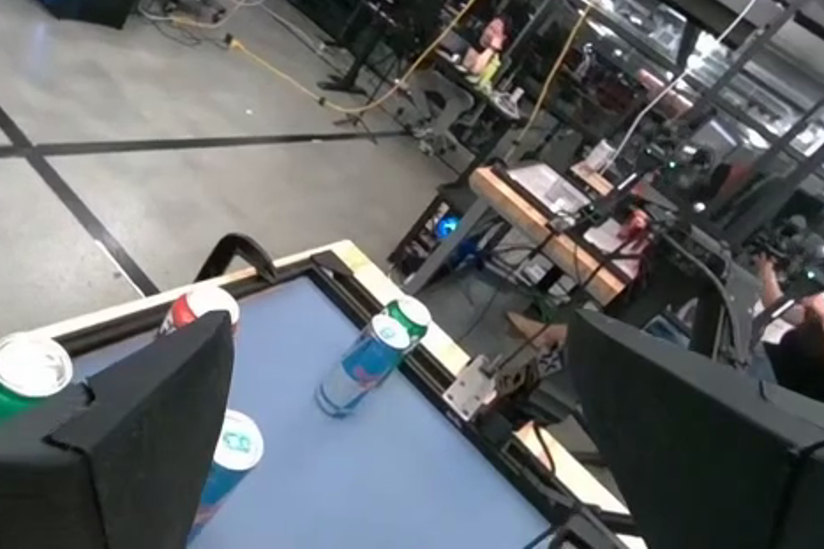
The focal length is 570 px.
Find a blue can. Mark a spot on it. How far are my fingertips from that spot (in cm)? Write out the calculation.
Where the fingertips would meet: at (401, 335), depth ≈ 11.0 cm
Blue can: at (380, 348), depth ≈ 65.6 cm
Forward = object depth - fingertip depth = 65.6 - 11.0 = 54.6 cm
Right of the fingertips ≈ 2.6 cm
Down from the fingertips ≈ 11.0 cm
Straight-line distance = √(forward² + right² + down²) = √(54.6² + 2.6² + 11.0²) = 55.8 cm
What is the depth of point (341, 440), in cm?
67.8
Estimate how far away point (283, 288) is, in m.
0.833
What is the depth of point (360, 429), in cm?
71.0
